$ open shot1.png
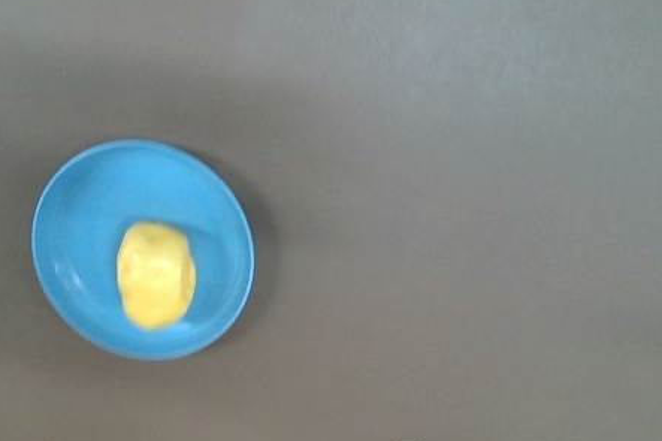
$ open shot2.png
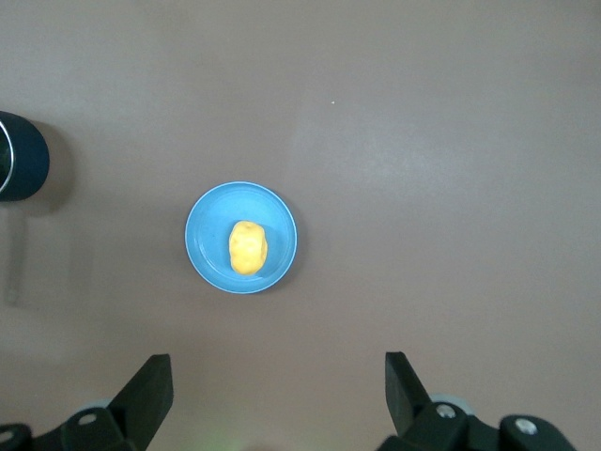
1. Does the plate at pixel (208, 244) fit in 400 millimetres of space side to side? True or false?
True
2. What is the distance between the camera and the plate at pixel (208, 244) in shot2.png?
The plate at pixel (208, 244) in shot2.png sits 657 millimetres from the camera.
